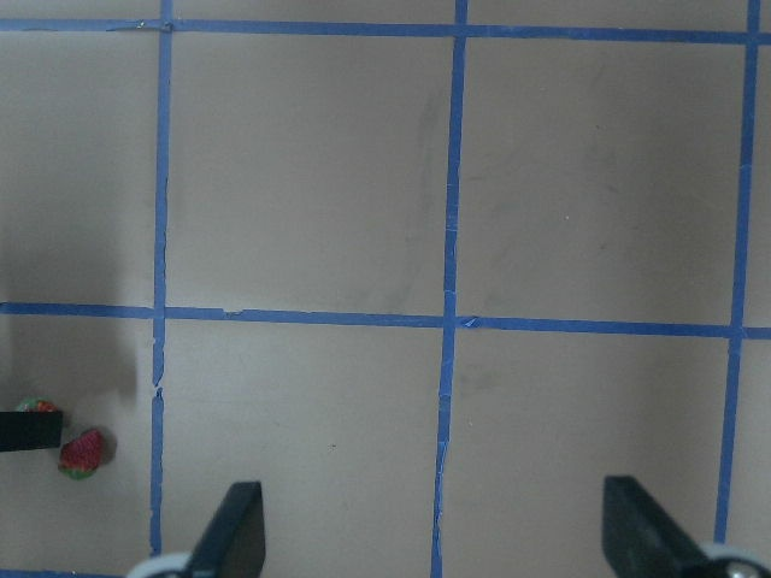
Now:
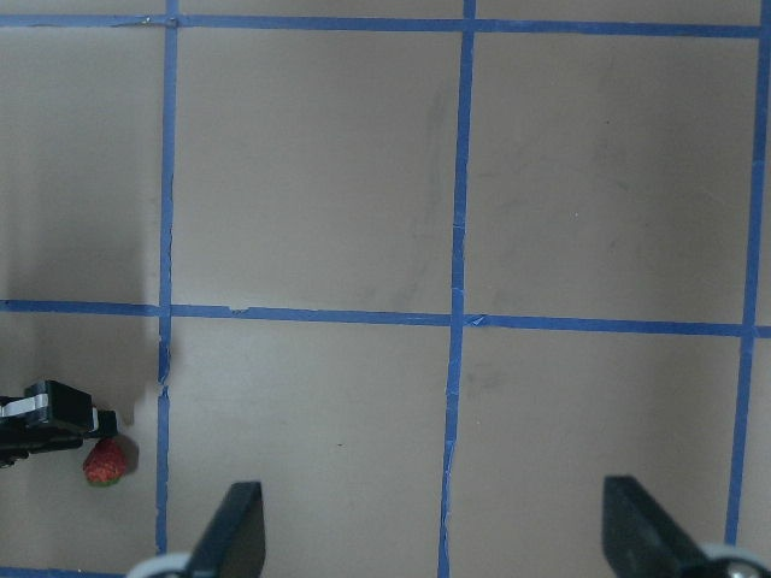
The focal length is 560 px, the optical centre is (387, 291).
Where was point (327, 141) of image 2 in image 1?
[320, 145]
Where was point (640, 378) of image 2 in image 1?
[630, 379]
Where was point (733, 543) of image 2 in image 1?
[722, 541]
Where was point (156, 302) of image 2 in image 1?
[150, 305]
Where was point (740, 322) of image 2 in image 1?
[728, 323]
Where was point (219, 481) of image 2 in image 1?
[213, 482]
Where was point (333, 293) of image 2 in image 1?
[326, 295]
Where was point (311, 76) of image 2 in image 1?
[304, 80]
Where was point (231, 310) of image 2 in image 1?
[226, 312]
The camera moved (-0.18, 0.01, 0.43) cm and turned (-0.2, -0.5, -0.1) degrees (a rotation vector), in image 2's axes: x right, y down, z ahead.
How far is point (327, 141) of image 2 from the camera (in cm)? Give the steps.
Same point in image 1: (320, 145)
Lens distortion: small
Without the rotation = (320, 145) rotated by (0.2, 0.5, 0.1) degrees = (325, 143)
Parallax in x = 325 − 327 = -2 px, too small to triangulate
Depth by eye ≈ 45.7 cm
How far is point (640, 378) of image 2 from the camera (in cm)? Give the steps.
Same point in image 1: (630, 379)
Lens distortion: small
Without the rotation = (630, 379) rotated by (0.2, 0.5, 0.1) degrees = (636, 378)
Parallax in x = 636 − 640 = -4 px, too small to triangulate
Depth by eye ≈ 46.2 cm
